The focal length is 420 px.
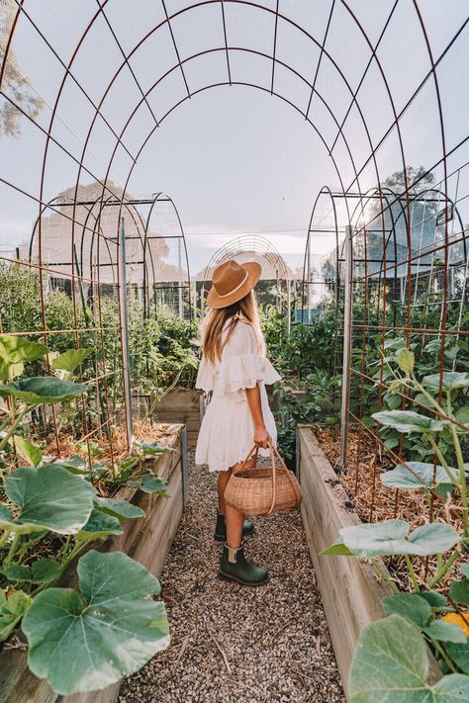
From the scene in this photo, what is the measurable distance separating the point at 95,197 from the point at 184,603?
26.3 ft

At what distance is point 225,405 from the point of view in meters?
2.06

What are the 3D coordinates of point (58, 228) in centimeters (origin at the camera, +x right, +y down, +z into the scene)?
(-407, -284, 963)

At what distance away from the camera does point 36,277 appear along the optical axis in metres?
4.93

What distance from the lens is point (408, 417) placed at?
1074 millimetres

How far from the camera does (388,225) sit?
6.89 m

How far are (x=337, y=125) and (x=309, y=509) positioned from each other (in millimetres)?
2202

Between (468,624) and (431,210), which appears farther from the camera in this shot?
(431,210)

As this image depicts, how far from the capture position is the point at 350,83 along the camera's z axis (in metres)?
2.78

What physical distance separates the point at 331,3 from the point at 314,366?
101 inches

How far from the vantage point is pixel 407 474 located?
1104 mm

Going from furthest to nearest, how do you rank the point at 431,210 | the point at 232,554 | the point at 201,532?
the point at 431,210 > the point at 201,532 > the point at 232,554

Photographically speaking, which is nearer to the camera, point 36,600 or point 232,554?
point 36,600

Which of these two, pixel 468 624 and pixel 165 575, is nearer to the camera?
pixel 468 624

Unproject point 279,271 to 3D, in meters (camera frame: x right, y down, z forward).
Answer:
(1.35, -2.41, 12.52)

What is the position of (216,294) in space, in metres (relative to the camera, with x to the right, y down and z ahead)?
(-0.09, -0.29, 2.09)

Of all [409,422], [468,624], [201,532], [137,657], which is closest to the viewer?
[137,657]

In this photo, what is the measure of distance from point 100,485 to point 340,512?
95 centimetres

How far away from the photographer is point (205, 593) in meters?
1.86

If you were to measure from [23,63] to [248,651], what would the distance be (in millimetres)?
3524

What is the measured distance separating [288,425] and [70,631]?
8.22ft

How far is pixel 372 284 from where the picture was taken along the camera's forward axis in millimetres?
6262

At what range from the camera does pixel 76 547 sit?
40.2 inches
